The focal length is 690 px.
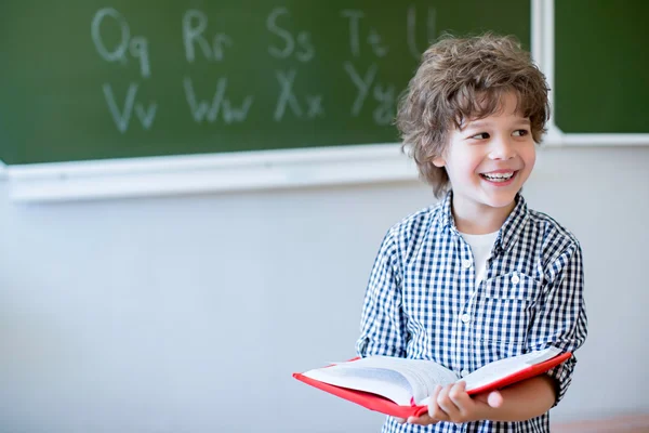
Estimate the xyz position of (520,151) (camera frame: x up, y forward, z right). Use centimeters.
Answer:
(12, 125, 35)

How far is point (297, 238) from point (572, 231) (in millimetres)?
977

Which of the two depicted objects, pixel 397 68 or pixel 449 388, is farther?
pixel 397 68

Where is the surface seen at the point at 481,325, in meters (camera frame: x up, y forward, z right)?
(-0.20, 1.27, 0.29)

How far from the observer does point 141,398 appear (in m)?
2.28

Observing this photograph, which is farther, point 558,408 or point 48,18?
point 558,408

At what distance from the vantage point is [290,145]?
2.23m

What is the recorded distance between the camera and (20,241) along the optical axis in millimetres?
2158

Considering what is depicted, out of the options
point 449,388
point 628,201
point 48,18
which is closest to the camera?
point 449,388

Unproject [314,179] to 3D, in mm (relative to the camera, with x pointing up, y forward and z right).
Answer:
(121, 2242, -33)

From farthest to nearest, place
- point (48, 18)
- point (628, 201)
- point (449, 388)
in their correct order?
point (628, 201), point (48, 18), point (449, 388)

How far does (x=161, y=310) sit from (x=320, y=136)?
0.77m

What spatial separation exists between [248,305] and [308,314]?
21cm

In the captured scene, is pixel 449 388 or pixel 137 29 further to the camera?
pixel 137 29

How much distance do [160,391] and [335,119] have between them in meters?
1.06

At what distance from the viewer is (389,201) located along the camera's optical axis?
7.72 ft

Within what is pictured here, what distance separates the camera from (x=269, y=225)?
7.49 feet

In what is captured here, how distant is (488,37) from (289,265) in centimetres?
115

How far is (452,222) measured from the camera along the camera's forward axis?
4.41ft

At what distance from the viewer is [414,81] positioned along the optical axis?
4.61 feet

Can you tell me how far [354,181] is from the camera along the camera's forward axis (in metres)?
2.27

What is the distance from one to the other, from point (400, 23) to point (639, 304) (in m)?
1.33

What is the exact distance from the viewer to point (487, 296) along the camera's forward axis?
1.28 meters
